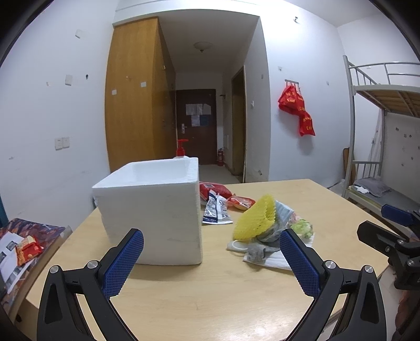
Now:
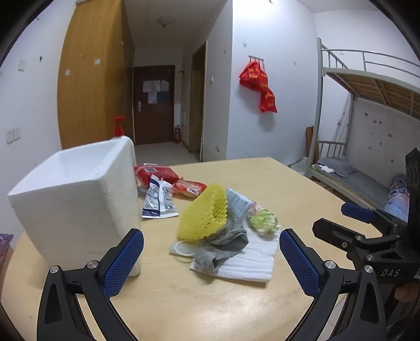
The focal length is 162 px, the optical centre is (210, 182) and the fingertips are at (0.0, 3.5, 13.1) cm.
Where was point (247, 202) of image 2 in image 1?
[289, 210]
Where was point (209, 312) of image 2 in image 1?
[257, 291]
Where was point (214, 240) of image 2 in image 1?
[263, 239]
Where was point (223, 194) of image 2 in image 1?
[273, 202]
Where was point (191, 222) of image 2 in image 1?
[246, 225]
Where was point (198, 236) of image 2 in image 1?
[251, 235]
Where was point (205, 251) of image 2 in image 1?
[257, 244]
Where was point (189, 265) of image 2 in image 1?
[242, 257]
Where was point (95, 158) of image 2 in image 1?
[177, 169]
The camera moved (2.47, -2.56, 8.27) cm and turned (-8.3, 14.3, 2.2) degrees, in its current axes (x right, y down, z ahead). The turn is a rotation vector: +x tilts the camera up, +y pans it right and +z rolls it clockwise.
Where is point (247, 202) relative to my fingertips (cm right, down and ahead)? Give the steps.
Same point in image 1: (289, 210)
Lens distortion: too large to triangulate
Depth: about 25.4 cm
Right of the camera: about 5.9 cm
Down from the camera: about 3.3 cm
From the fingertips = (right, down, depth) - fingertips = (5.9, 3.3, 25.4) - (0.0, 3.5, 13.1) = (5.9, -0.2, 12.3) cm
Is that point where the fingertips would close? no
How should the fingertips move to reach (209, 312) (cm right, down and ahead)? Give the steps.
Same point in image 1: (257, 291)
Lens distortion: too large to triangulate
Depth: about 15.4 cm
Right of the camera: about -0.2 cm
Down from the camera: about 16.1 cm
From the fingertips = (right, down, depth) - fingertips = (-0.2, 16.1, 15.4) - (0.0, 3.5, 13.1) = (-0.2, 12.6, 2.3) cm
Is that point where the fingertips would close? no
